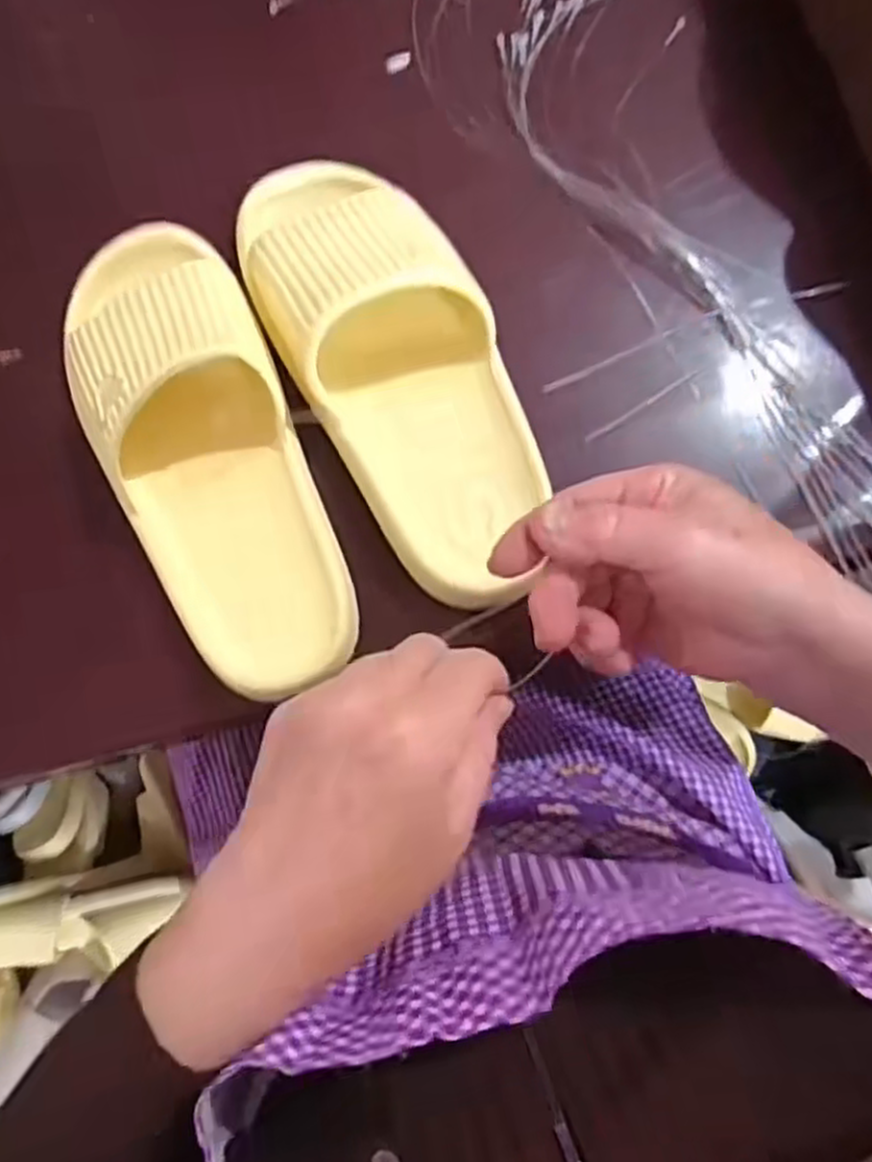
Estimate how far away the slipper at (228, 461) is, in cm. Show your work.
Edges: (111, 241), (309, 687)
Real span across the line of sight ≈ 24.1 cm
Apparent span = √((309 - 111)² + (687 - 241)²) = 488 px
Focal length ≈ 760 px
Depth = focal length · real span / apparent span = 760 · 24.1 / 488 = 37.5 cm
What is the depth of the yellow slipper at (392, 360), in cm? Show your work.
Edges: (282, 168), (527, 590)
Real span across the line of sight ≈ 24.5 cm
Apparent span = √((527 - 282)² + (590 - 168)²) = 488 px
Depth = focal length · real span / apparent span = 760 · 24.5 / 488 = 38.2 cm
